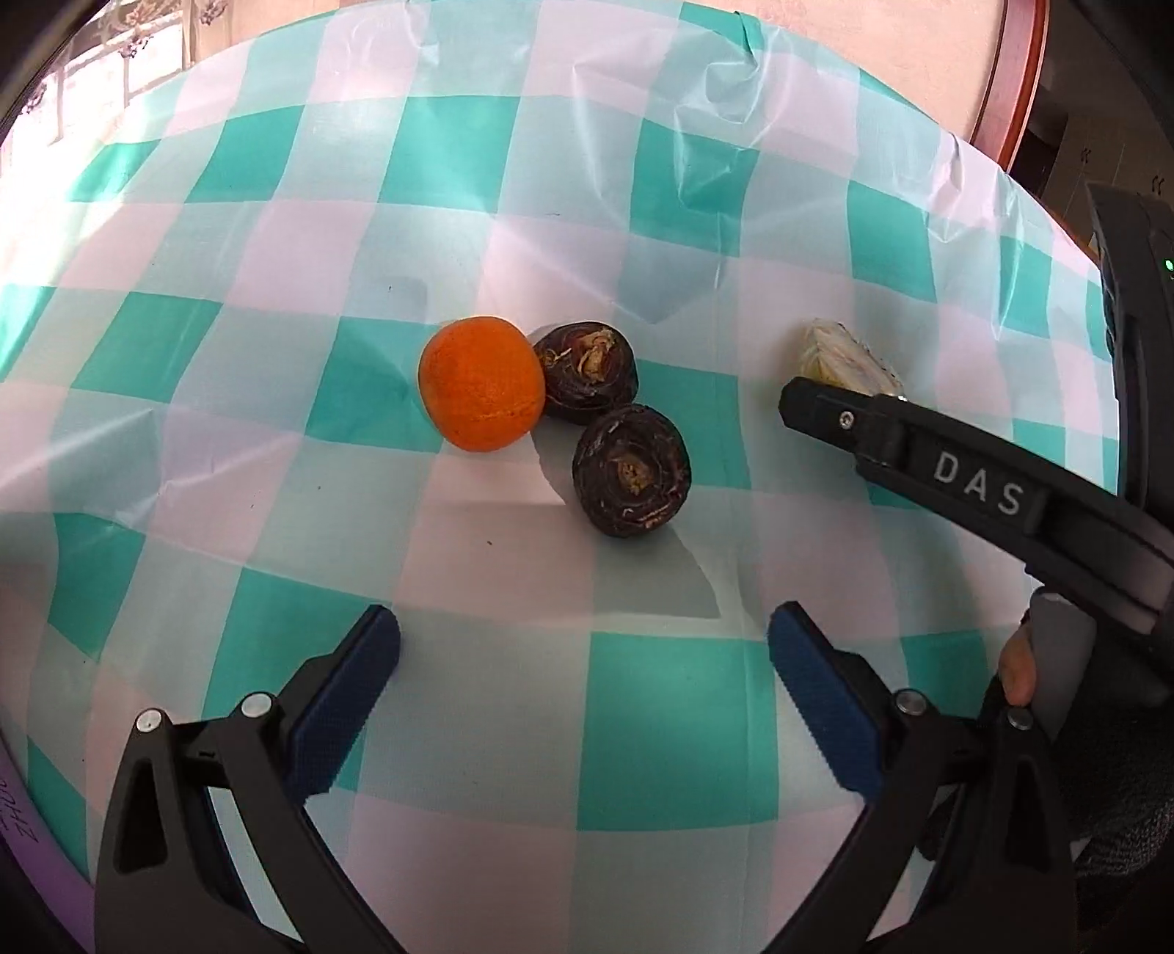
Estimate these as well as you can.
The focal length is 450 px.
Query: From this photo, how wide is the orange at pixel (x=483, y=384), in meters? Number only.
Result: 0.040
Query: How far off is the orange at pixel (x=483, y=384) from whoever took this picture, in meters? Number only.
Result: 0.130
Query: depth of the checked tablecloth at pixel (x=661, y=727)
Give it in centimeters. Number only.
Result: 10.8
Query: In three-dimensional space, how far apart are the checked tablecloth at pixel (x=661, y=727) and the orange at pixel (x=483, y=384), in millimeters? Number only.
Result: 110
